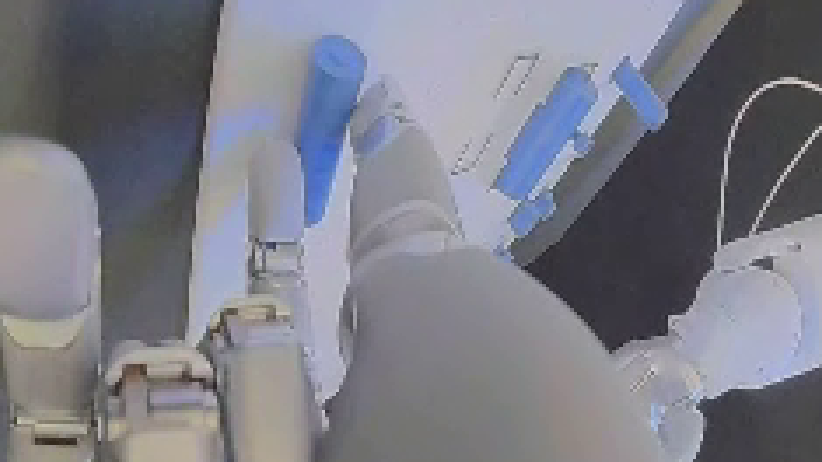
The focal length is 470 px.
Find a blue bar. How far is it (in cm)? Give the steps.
Location: (571, 96)
Edges: (502, 194), (586, 78)
Apparent span = √((586 − 502)² + (194 − 78)²) = 143 px
Real span ≈ 6.2 cm
Distance = focal length × real span ÷ apparent span = 470 × 6.2 ÷ 143 = 20.4 cm
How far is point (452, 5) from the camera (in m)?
0.14
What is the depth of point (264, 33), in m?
0.10
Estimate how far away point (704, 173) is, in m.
0.64
